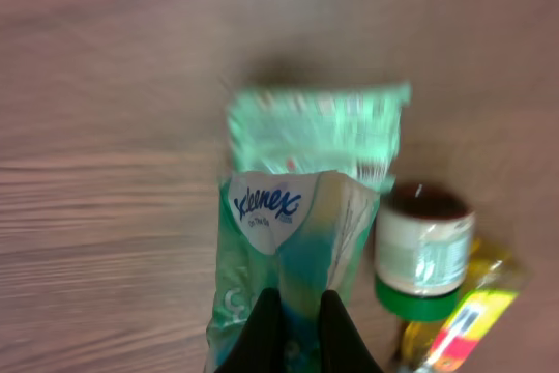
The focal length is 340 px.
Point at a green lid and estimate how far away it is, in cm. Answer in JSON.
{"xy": [415, 309], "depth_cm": 23.8}
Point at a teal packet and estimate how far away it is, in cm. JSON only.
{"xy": [328, 119], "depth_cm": 22.2}
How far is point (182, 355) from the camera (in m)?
0.318
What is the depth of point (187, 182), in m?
0.255
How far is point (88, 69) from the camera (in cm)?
21.9
